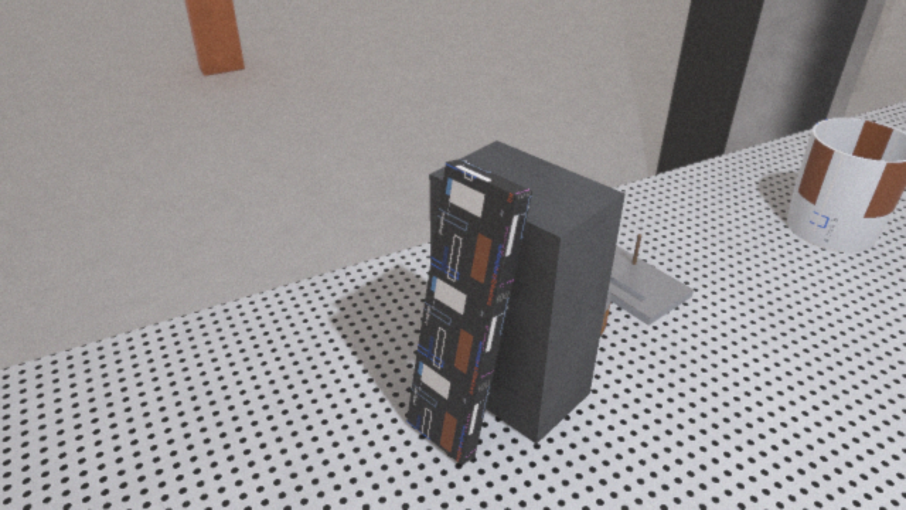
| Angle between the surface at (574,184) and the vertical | 90 deg |
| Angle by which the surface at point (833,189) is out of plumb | 1 deg |
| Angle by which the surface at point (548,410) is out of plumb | 0 deg |
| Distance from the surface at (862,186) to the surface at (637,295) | 23.7cm |
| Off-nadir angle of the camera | 54 deg |
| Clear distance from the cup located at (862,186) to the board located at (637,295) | 16.6cm |
